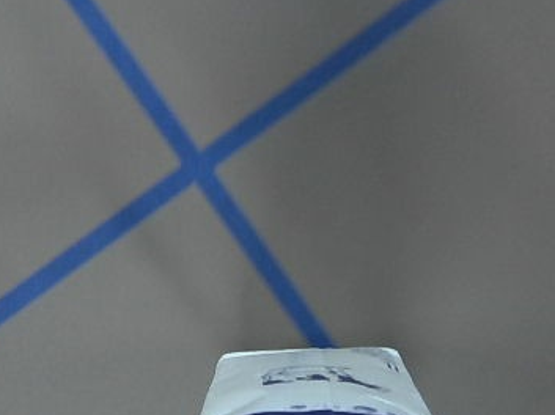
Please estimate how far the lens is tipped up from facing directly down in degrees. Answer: 0°.
